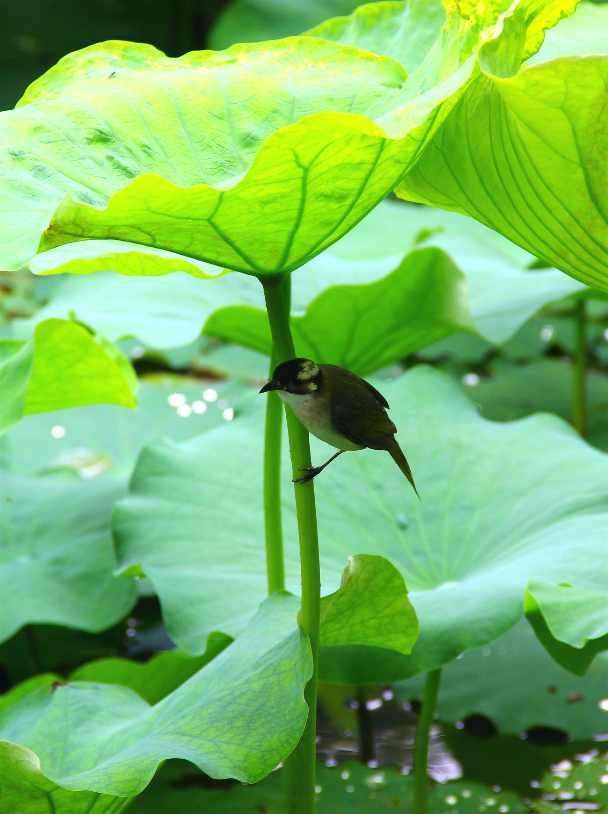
The small bird lies at roughly 95cm from the camera.
The z-distance from the camera to the lotus stem @ x=274, y=488 is 108cm.
Going straight from the lotus stem @ x=274, y=488 to the small bird @ x=337, y=411 covers 15cm.
